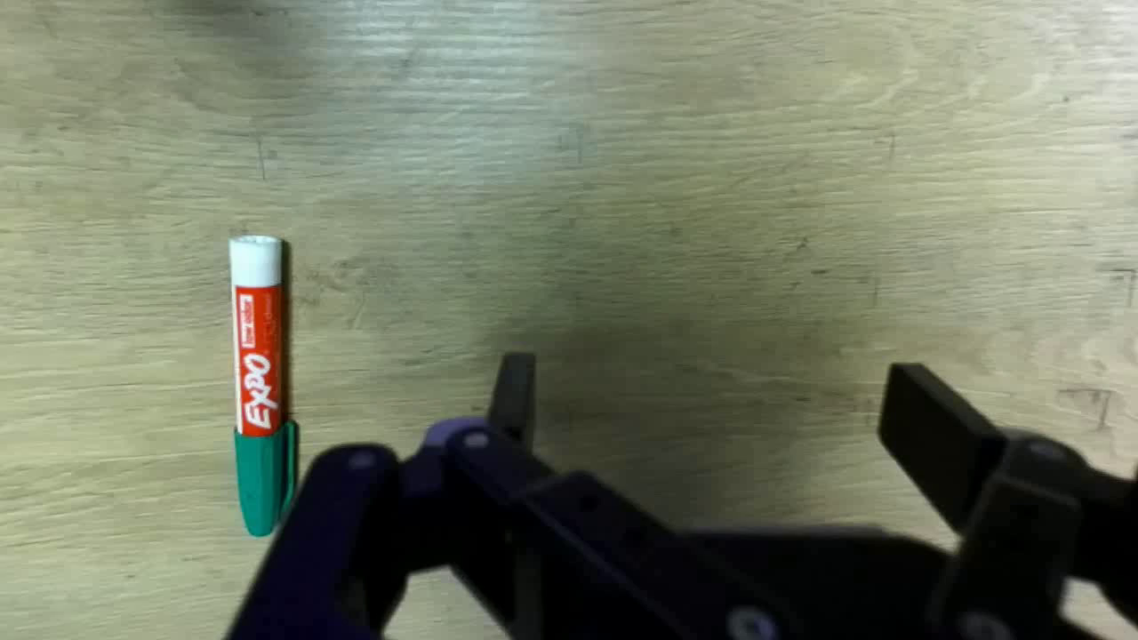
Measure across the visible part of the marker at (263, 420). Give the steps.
Actual size ≈ 13.4 cm
Edge pixels: (259, 235), (267, 535)
Size in the image = √((267 - 259)² + (535 - 235)²) = 300 px
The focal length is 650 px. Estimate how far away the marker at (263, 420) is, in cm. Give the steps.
Distance = focal length × actual size / size in the image = 650 × 13.4 / 300 = 29.0 cm
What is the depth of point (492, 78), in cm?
25.5
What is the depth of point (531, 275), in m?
0.28
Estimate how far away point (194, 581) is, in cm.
30.7
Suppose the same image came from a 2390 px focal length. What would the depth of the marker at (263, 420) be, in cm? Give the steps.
Distance = focal length × actual size / size in the image = 2390 × 13.4 / 300 = 106.8 cm
